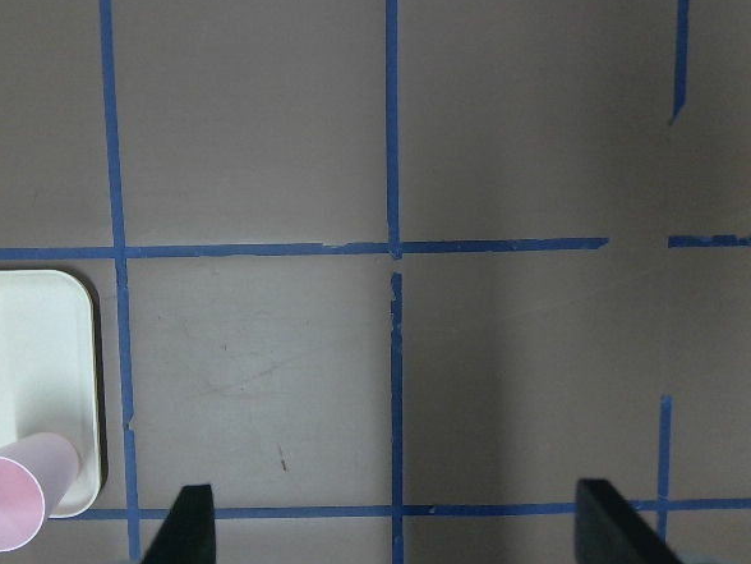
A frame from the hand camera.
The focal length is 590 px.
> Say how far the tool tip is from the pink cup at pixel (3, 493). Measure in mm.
435
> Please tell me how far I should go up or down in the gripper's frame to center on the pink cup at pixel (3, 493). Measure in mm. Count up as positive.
-145
